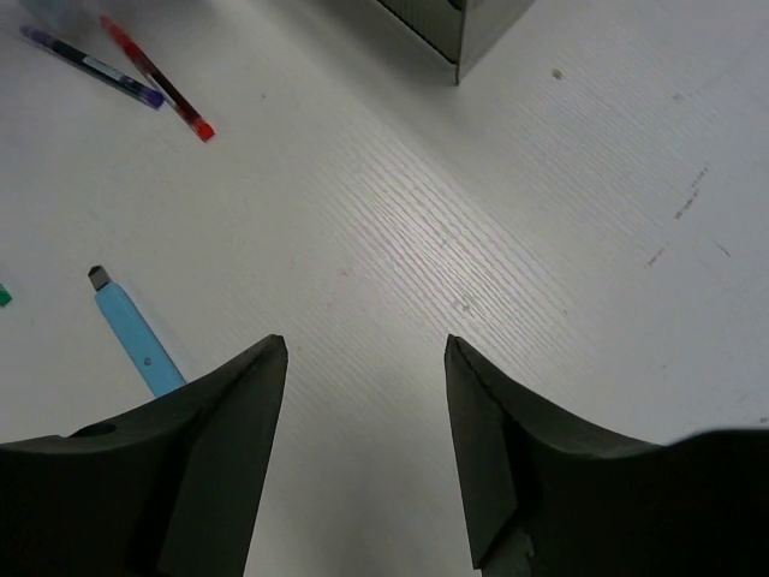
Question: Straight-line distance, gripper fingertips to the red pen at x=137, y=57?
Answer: Roughly 285 mm.

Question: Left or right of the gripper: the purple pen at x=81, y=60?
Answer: Left.

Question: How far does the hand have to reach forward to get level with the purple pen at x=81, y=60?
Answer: Roughly 235 mm.

